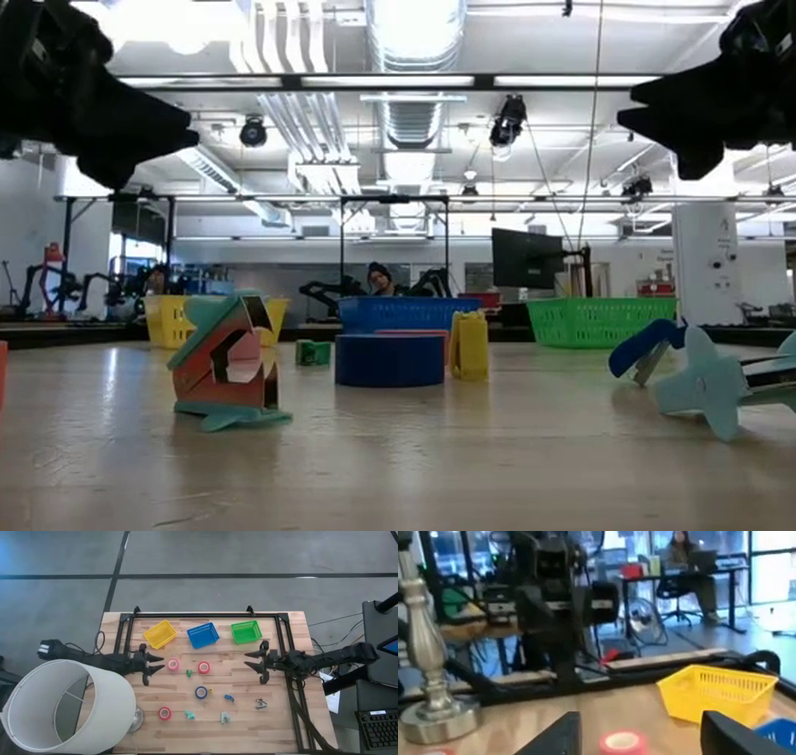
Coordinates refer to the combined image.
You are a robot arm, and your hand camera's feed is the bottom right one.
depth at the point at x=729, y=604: 429.9 centimetres
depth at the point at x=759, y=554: 426.6 centimetres
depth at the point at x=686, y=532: 417.7 centimetres
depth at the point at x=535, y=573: 53.0 centimetres
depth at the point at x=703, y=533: 420.1 centimetres
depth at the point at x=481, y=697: 70.7 centimetres
